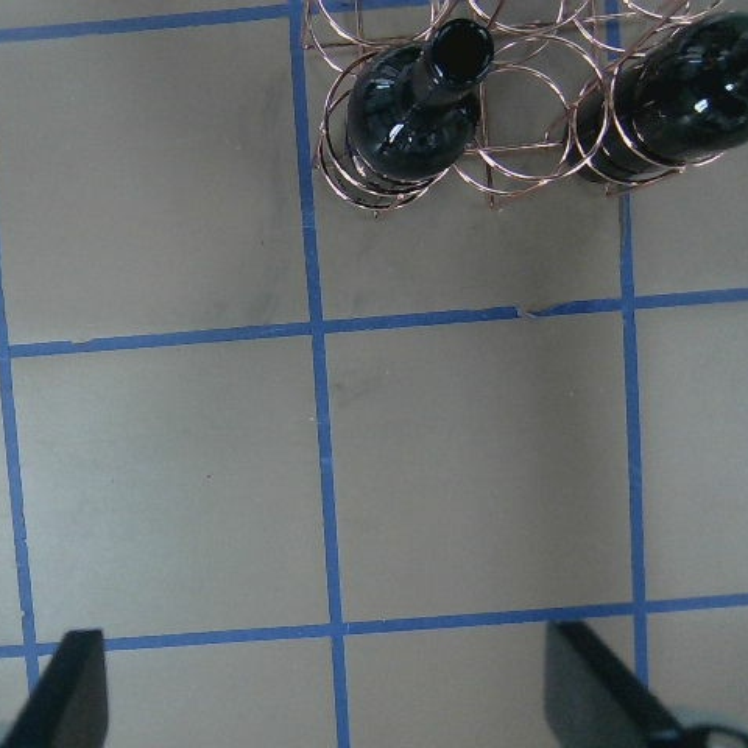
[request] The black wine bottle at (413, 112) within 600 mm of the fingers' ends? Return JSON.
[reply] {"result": true}
